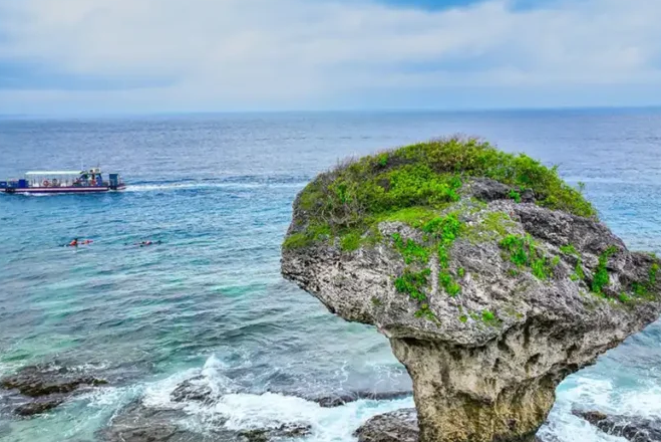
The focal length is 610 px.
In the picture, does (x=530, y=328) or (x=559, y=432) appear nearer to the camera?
(x=530, y=328)

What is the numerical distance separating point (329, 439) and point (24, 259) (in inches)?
1520

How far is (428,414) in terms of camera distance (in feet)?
69.5

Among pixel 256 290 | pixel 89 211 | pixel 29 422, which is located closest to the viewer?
pixel 29 422

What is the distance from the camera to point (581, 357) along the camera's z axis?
61.9 ft

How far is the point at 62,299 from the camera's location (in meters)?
42.6

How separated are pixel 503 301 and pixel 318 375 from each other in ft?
51.3

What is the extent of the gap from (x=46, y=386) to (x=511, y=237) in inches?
935

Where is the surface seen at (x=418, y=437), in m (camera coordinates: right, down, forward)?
(3.32, 8.12, 22.39)

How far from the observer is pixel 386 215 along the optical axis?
19.7 m

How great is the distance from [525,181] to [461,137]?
4264mm

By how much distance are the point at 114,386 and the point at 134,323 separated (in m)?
8.14

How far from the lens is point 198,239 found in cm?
5894

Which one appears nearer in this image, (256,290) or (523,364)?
(523,364)

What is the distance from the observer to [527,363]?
18.9 metres

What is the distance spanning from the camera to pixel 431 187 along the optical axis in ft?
65.9

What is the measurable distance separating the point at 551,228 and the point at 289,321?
22149 millimetres

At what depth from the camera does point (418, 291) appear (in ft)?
57.9

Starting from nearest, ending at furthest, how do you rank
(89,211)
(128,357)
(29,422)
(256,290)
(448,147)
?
(448,147)
(29,422)
(128,357)
(256,290)
(89,211)

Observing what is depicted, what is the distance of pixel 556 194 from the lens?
2064cm

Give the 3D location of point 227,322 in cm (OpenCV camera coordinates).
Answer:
(-629, 628, 3775)

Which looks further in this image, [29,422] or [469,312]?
[29,422]

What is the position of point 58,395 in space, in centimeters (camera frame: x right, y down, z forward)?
(-1273, 821, 2935)
